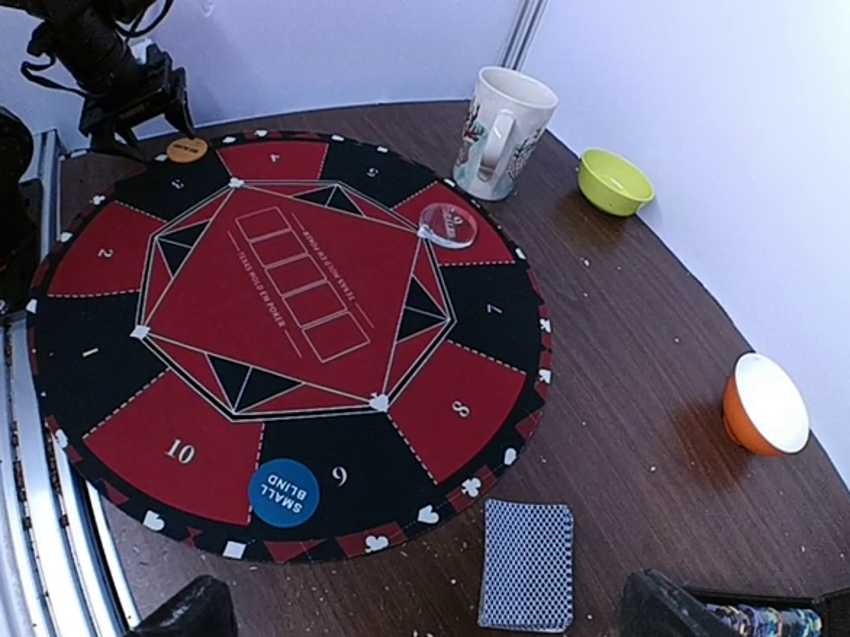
**If a marble started at the blue button at (283,486) and rolled straight toward the left edge of the photo, would it cross the photo's centre line?**
no

**If only the right half of the picture were kept, would the blue button at (283,486) be cropped out?**
yes

